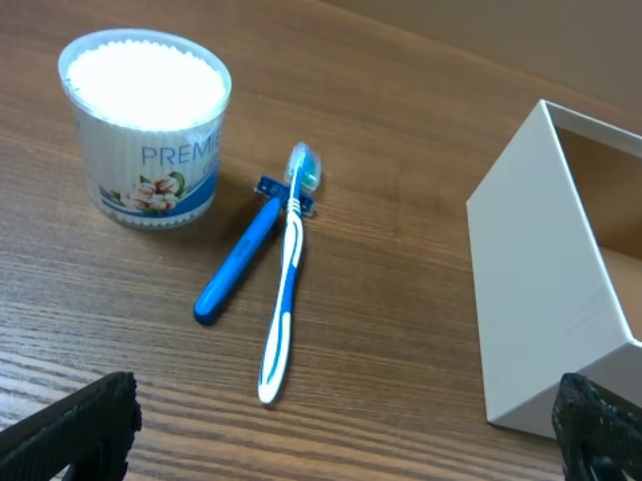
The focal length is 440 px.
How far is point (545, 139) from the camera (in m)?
0.268
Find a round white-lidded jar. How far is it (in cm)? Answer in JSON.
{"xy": [147, 84], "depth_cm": 22.0}
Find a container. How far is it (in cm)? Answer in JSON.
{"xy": [138, 159], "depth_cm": 21.5}
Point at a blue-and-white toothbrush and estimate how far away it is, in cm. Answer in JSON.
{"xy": [304, 165], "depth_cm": 30.6}
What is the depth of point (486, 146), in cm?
43.6
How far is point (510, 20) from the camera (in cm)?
55.3
